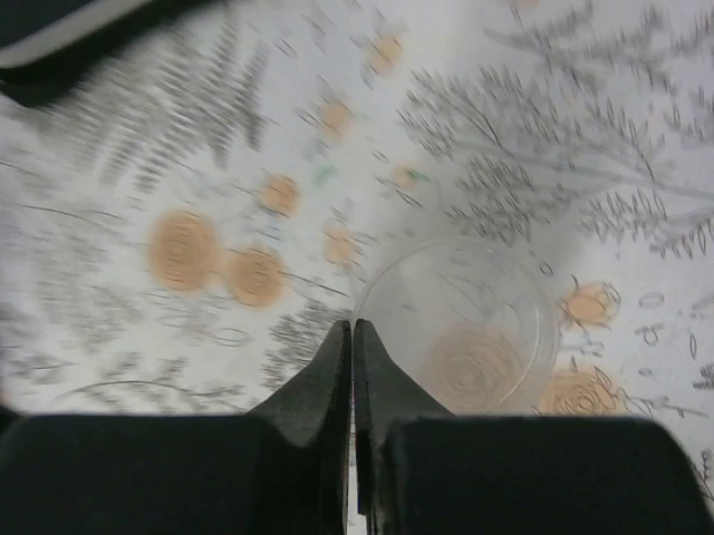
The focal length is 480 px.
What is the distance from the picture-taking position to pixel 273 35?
224mm

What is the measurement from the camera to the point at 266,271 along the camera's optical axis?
0.730 feet

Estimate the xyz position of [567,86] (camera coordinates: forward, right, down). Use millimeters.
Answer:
(191, 84, -72)

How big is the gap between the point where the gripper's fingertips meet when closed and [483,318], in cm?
7.1

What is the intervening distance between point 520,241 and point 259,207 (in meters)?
0.12

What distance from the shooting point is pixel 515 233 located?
0.20 m

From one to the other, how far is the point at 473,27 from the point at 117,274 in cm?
20.4

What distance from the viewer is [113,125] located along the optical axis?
0.25 m

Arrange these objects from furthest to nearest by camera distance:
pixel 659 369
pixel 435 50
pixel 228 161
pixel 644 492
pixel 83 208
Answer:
pixel 83 208 → pixel 228 161 → pixel 435 50 → pixel 659 369 → pixel 644 492

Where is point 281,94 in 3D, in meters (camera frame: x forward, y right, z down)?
(0.223, -0.035, -0.080)

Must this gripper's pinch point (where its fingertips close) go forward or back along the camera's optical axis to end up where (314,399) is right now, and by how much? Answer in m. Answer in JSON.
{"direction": "back", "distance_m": 0.064}

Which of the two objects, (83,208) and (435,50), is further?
(83,208)

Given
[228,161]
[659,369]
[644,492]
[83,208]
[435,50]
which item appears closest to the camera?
[644,492]

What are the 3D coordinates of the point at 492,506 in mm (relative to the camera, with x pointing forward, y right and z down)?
(29, 8, 15)

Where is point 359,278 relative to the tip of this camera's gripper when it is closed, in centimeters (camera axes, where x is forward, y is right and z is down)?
(6.2, 0.2, -1.5)

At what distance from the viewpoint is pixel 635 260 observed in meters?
0.18

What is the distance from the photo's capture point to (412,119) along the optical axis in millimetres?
207

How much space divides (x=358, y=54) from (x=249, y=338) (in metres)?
0.14

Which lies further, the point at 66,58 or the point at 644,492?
the point at 66,58

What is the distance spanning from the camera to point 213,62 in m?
0.23

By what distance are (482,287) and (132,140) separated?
0.609 ft

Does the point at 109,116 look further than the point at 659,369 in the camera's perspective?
Yes

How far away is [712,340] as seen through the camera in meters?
0.18

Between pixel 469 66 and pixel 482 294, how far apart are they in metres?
0.10

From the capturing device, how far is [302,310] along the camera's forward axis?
0.713 feet

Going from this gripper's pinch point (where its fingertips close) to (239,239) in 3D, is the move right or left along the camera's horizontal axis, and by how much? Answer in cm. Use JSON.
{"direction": "left", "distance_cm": 5.4}

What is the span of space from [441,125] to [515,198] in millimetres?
44
